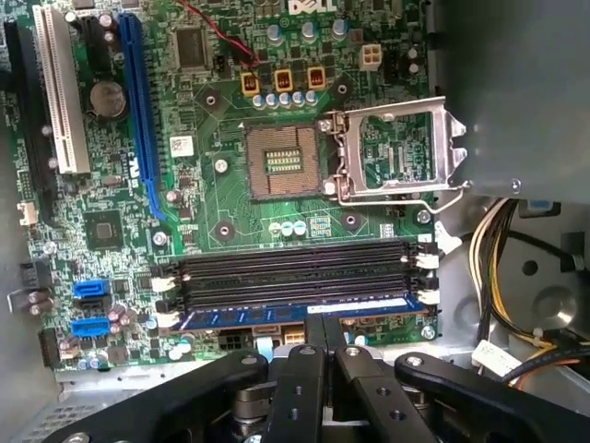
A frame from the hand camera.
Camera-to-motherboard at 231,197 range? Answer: around 0.213 m
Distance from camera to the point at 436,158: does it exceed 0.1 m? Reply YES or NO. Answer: YES
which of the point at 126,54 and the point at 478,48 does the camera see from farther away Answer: the point at 126,54
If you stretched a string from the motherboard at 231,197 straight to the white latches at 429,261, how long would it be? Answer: around 0.117 m
